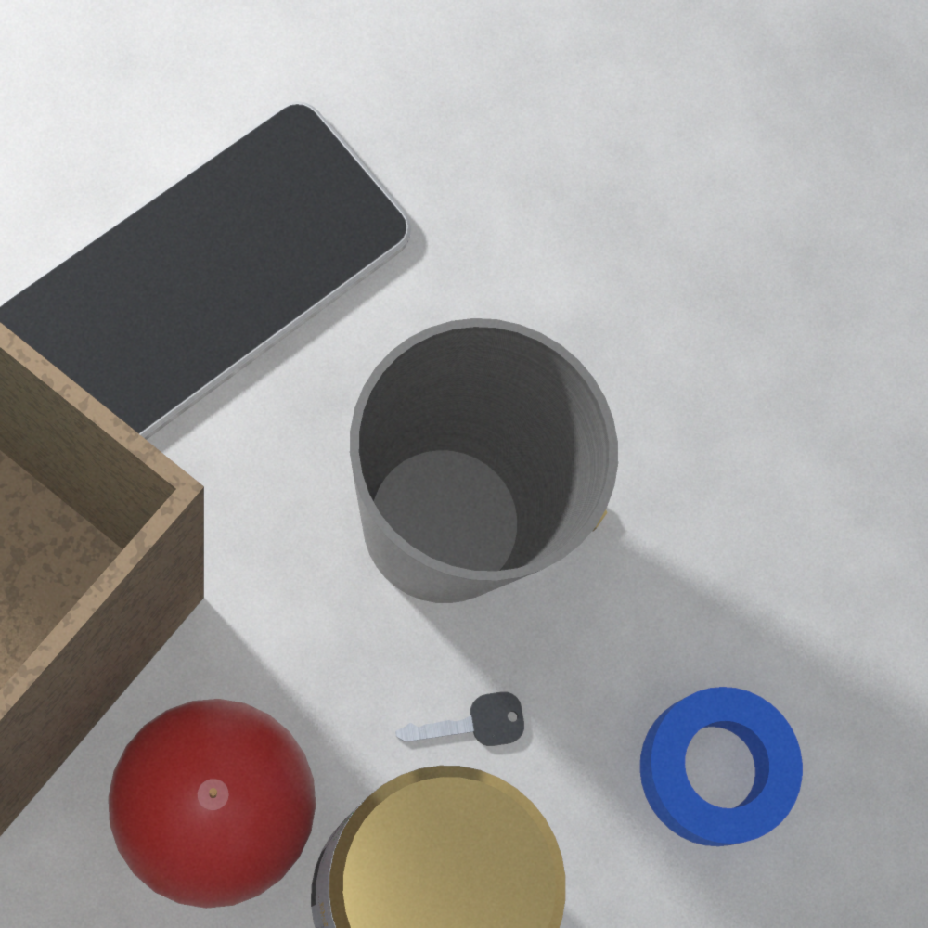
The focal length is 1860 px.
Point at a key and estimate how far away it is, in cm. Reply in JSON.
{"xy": [479, 722], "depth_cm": 69.5}
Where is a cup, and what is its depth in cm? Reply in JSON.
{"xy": [479, 457], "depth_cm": 71.8}
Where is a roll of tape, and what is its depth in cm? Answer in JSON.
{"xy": [763, 745], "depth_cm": 69.1}
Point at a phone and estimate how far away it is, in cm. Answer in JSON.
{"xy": [212, 269], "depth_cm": 72.1}
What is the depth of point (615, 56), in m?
0.777
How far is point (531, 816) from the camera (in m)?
0.582
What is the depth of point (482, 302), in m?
0.741
